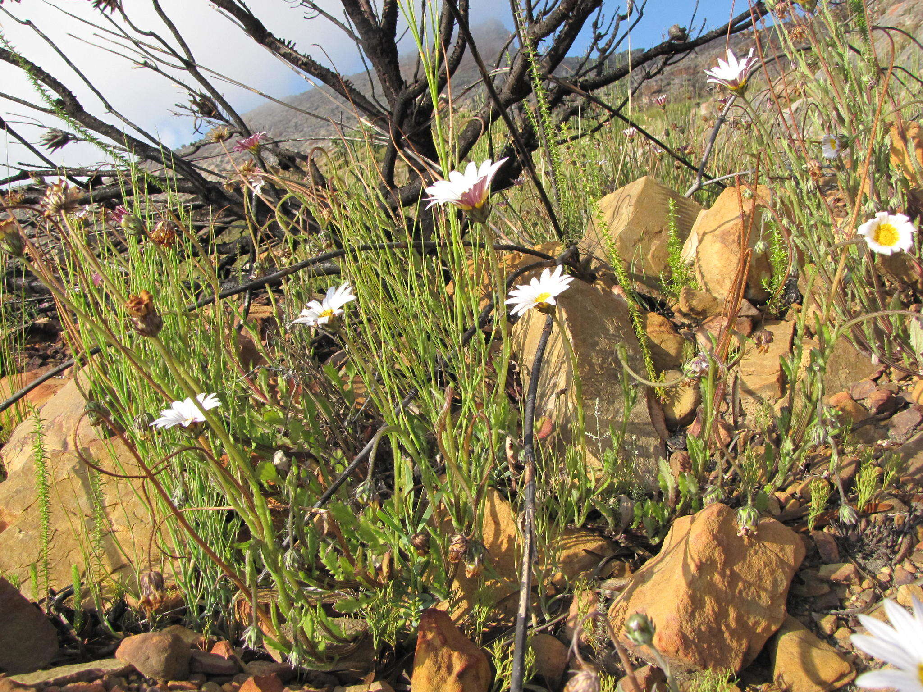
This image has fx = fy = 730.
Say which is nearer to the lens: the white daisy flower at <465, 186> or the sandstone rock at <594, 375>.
The white daisy flower is the nearer one.
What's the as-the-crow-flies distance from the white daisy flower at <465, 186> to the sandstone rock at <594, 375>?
Around 0.243 metres, point to point.
